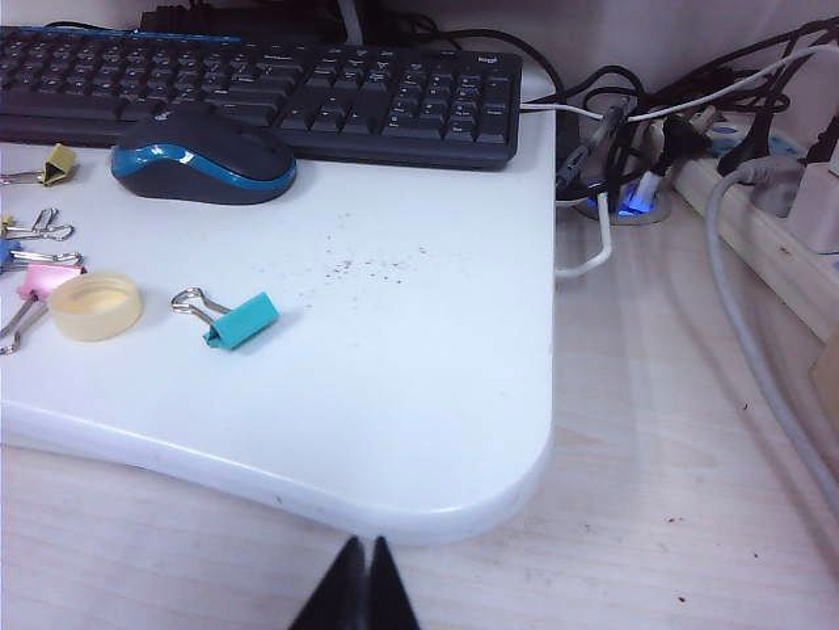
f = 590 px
If the yellow cap at (95, 303) is struck on the side facing toward the teal clip, which way does it get knocked from the camera's view, left or right?
1: right
2: left
2
With pixel x increasing to the right, is the image centre's x minus the teal clip's x-coordinate positive or negative?
1: negative
2: positive
2
Gripper yanks the yellow cap at (95, 303) sideways, camera view: which way does it go, left or right?
1: left
2: right
2
